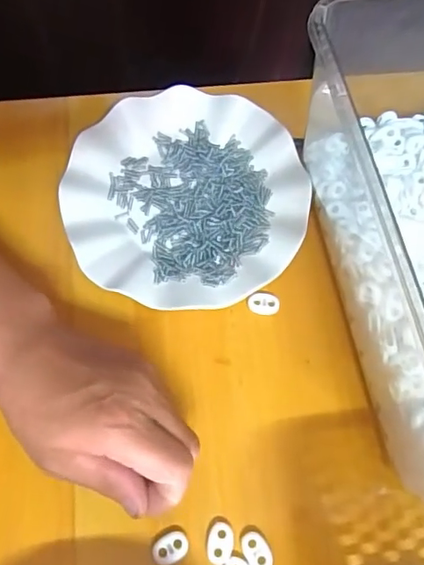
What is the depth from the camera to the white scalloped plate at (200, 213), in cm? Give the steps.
Opposite edges: (58, 198), (312, 198)
True size across the line of sight ≈ 19.6 cm
Apparent size = 312 - 58 = 254 px
Focal length ≈ 520 px
Depth = focal length · true size / apparent size = 520 · 19.6 / 254 = 40.1 cm
